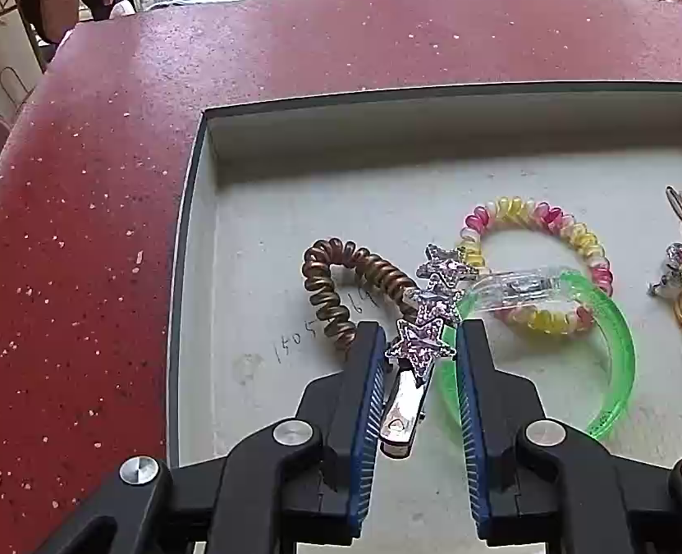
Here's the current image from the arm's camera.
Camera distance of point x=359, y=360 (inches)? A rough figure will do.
That's 4 inches.

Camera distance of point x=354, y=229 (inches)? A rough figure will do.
That's 9 inches.

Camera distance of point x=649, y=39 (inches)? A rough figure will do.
That's 12 inches.

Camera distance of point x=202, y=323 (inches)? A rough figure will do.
That's 8 inches.

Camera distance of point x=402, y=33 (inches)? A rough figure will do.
That's 12 inches.

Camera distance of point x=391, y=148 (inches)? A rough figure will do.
That's 10 inches.

